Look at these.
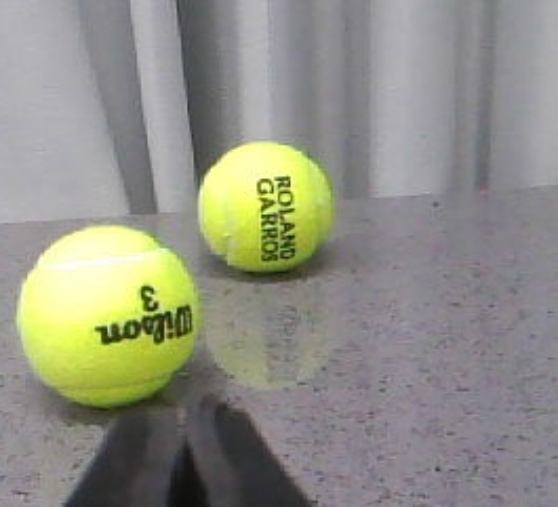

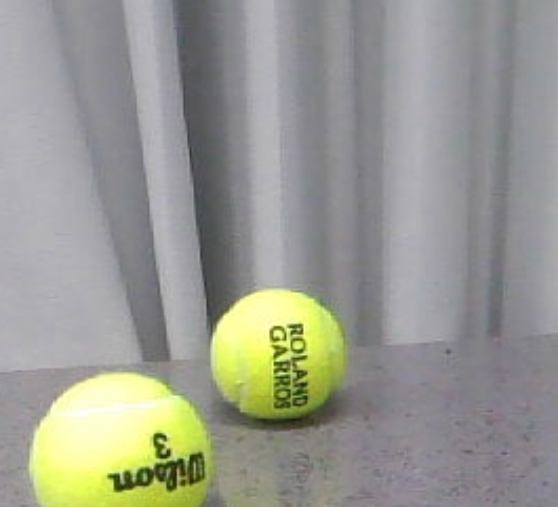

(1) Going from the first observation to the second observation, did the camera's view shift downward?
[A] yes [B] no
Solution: B
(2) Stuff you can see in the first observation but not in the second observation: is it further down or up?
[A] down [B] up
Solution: A
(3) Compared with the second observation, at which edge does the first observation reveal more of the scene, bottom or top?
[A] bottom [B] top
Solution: A
